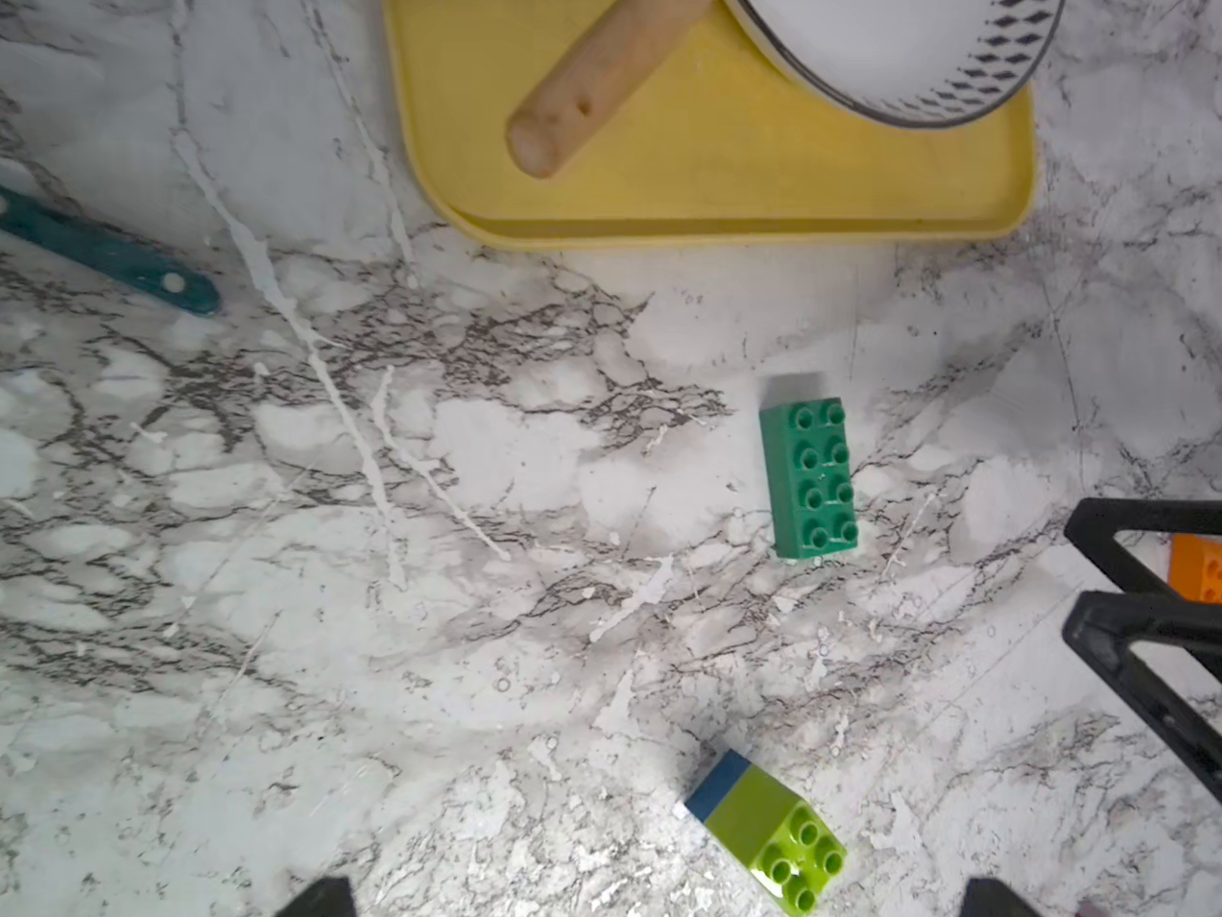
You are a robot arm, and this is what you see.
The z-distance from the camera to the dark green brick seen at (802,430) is 268 mm.
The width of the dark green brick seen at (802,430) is 35 mm.
